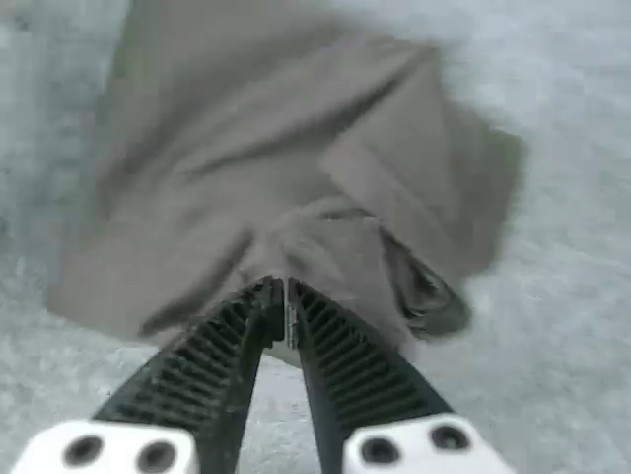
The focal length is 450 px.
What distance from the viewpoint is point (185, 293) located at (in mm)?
199

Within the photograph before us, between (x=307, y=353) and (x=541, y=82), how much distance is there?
0.521ft

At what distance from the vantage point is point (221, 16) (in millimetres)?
176

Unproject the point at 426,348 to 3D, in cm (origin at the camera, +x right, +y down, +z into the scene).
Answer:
(5.9, 5.9, 22.7)

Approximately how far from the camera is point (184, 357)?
0.097 metres

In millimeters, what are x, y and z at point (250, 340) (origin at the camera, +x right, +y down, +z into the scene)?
(-14, 26, 105)

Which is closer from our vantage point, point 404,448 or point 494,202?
point 404,448

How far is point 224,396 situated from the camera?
0.086 m

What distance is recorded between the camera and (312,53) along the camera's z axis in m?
0.182

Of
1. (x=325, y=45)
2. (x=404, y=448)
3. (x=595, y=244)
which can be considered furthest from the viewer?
(x=595, y=244)

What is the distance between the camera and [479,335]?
0.738 feet

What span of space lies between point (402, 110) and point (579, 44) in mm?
79

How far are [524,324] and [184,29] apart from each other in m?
0.205

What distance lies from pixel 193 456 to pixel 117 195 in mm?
152

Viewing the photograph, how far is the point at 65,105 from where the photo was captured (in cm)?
18.5

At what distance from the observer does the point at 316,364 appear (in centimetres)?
9.6

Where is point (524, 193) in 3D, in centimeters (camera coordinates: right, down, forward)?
(9.7, -1.7, 20.3)

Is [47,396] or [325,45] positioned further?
[47,396]

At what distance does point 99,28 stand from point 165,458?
0.166 meters

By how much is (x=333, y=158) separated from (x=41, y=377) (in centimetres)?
18.3

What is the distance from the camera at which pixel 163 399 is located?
8.4 cm

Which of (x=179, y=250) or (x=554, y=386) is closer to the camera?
(x=179, y=250)

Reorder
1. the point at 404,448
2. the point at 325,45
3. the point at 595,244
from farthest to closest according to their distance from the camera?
the point at 595,244, the point at 325,45, the point at 404,448
